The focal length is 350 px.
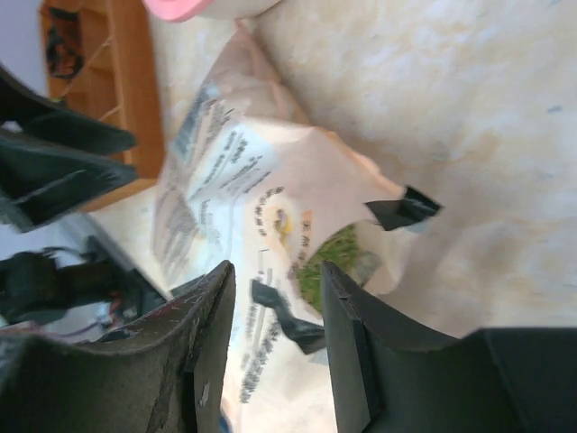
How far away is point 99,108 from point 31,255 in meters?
0.215

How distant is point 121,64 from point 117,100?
0.083 meters

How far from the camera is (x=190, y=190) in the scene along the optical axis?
26.1 centimetres

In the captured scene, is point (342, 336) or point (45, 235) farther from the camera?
point (45, 235)

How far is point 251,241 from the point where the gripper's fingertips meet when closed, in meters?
0.054

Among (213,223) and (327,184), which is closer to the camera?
(327,184)

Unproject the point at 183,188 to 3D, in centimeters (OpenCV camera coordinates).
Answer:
(-8.9, -2.6, 29.8)

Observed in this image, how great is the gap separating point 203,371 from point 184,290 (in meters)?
0.229

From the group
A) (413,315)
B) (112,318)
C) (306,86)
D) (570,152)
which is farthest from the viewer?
(112,318)

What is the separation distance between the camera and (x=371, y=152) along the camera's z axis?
0.830 ft

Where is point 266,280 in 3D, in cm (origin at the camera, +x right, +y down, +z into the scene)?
(-1.3, 3.5, 20.4)

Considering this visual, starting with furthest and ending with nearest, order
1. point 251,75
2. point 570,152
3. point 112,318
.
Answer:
1. point 112,318
2. point 251,75
3. point 570,152

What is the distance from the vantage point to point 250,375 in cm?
24.8

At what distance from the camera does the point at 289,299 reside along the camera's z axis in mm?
187

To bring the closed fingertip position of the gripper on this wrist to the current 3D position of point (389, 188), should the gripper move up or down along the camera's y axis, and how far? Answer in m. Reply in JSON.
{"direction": "up", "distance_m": 0.036}

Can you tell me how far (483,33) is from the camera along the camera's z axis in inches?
7.95

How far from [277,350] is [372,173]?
0.397 ft

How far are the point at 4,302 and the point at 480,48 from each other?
1.780 feet

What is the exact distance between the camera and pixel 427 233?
230 millimetres

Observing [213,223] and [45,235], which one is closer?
[213,223]

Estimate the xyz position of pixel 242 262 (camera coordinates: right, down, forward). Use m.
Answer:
(-0.028, 0.026, 0.217)

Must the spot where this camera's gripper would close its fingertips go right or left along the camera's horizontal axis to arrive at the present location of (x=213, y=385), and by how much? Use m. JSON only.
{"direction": "left", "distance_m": 0.018}

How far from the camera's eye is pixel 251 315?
23.3 cm

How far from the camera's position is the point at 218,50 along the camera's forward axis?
0.357 metres

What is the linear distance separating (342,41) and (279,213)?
0.160 metres

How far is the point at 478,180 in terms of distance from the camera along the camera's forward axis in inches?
8.21

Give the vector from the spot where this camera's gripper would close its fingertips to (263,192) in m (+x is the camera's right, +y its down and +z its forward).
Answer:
(-0.010, -0.034, 0.040)
